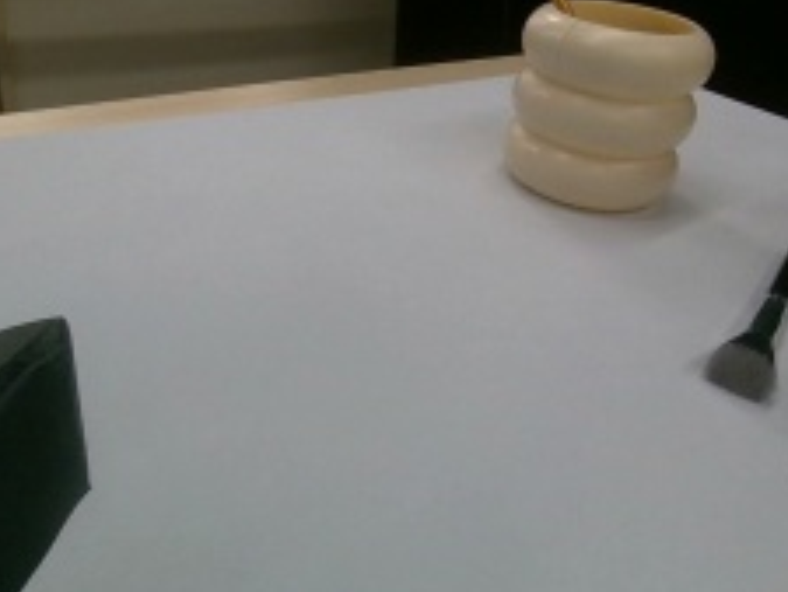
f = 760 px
Would you say the cream ribbed holder located at 611,75 is wider than 0.046m? Yes or no? Yes
Which is the more distant of the cream ribbed holder located at 611,75 and the brush located at 740,362? The cream ribbed holder
